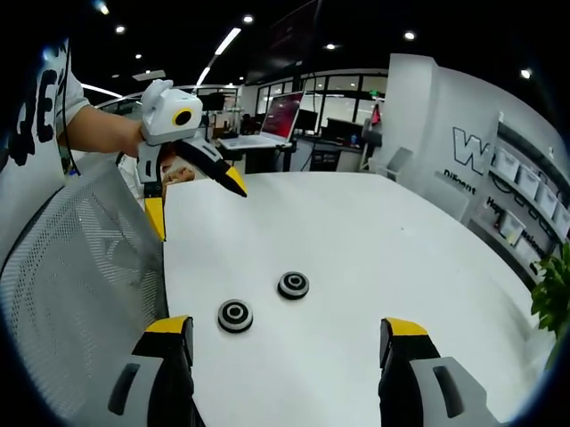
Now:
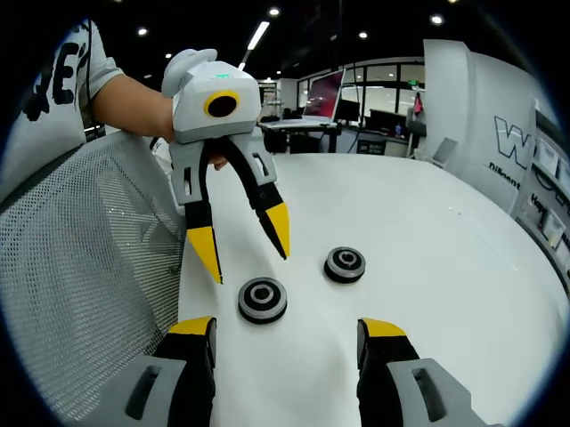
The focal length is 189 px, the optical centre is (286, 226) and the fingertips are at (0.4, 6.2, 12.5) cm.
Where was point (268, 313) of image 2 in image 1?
[240, 325]
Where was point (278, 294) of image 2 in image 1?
[246, 311]
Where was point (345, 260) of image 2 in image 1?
[293, 282]
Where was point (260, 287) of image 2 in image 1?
[233, 307]
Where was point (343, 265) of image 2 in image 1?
[291, 287]
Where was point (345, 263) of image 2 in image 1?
[293, 285]
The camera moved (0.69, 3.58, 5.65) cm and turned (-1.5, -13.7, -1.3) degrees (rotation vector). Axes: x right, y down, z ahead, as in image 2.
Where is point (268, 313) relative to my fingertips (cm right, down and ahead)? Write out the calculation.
Match in image 1: (240, 325)
Lens distortion: too large to triangulate
Estimated depth: about 13.9 cm
Right of the camera: about -1.5 cm
Down from the camera: about 6.9 cm
Offset = (right, down, depth) - fingertips = (-1.5, 6.9, 13.9) - (0.4, 6.2, 12.5) = (-1.9, 0.7, 1.4) cm
Would the fingertips close on that exact spot? maybe
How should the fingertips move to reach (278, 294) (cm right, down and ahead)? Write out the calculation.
Match in image 1: (246, 311)
Lens distortion: too large to triangulate
Estimated depth: about 15.4 cm
Right of the camera: about -0.7 cm
Down from the camera: about 5.7 cm
Offset = (right, down, depth) - fingertips = (-0.7, 5.7, 15.4) - (0.4, 6.2, 12.5) = (-1.1, -0.5, 2.9) cm
Would the fingertips close on that exact spot? no
